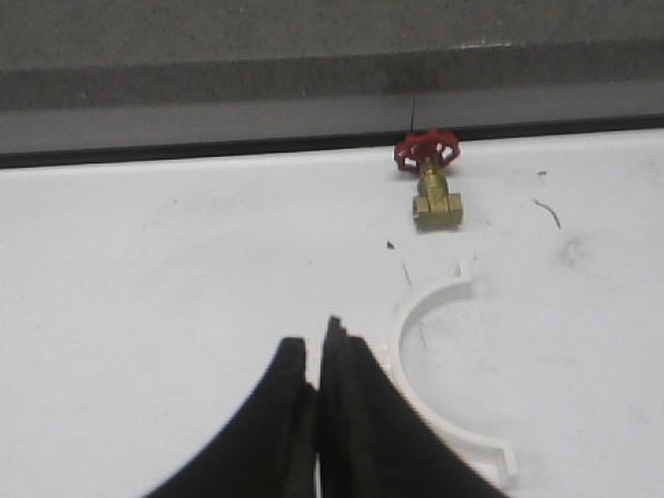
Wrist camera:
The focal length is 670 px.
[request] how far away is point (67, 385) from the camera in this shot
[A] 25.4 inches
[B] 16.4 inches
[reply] B
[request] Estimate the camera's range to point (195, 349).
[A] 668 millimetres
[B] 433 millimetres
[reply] B
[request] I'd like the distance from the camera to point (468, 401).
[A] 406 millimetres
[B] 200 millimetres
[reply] A
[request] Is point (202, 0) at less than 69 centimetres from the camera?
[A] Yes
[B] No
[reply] A
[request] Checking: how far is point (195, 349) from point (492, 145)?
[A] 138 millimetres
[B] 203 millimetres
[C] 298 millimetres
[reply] C
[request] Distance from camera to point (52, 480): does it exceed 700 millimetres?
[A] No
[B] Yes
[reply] A
